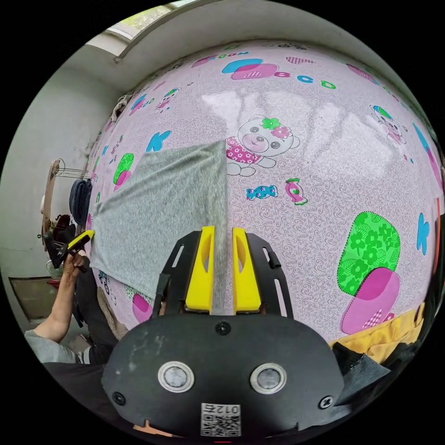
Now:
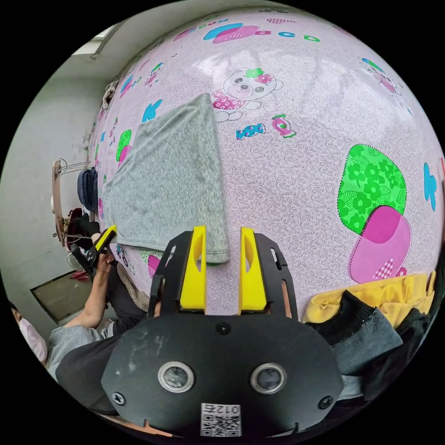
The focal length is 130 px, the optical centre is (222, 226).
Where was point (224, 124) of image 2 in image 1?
[235, 178]
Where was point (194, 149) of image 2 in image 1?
[201, 203]
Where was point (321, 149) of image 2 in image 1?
[329, 219]
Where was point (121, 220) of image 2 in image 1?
[108, 249]
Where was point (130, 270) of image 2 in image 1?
[112, 299]
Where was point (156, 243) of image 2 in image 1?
[145, 288]
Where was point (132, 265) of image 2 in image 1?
[114, 295]
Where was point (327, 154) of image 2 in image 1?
[334, 224]
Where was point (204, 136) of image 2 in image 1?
[214, 191]
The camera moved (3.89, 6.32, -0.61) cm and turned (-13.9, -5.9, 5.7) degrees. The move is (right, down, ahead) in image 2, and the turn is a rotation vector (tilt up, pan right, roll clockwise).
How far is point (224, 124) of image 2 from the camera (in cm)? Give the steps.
In image 1: (235, 178)
Lens distortion: too large to triangulate
Depth ≈ 25.2 cm
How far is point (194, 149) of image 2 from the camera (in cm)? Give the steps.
In image 1: (201, 203)
Lens distortion: too large to triangulate
Depth ≈ 26.8 cm
